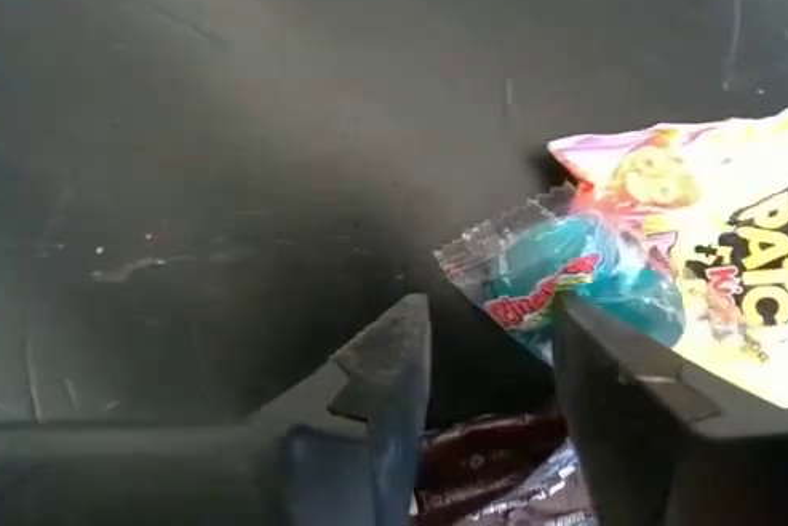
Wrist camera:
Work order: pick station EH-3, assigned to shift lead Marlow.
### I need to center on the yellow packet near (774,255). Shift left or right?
Right.

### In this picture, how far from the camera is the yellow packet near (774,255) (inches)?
4.1 inches.

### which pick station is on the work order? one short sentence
The pick station is EH-3.

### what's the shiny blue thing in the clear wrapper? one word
Candy

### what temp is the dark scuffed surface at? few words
Can't tell from photo

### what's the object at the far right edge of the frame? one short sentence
It's a bright yellow packet with bold black lettering.

